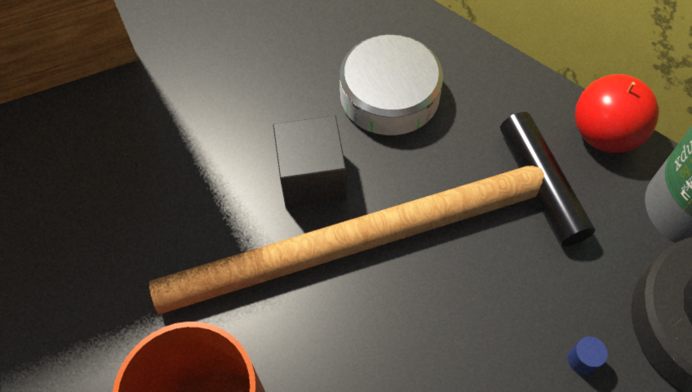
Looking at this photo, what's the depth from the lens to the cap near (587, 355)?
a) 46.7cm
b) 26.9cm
a
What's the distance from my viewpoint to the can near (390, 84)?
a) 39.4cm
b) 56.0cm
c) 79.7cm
b
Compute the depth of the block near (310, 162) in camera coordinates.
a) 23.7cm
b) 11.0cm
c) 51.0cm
c
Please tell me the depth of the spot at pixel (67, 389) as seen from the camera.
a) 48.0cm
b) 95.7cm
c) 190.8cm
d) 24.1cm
a
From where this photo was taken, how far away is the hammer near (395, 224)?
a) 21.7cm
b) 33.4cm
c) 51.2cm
c
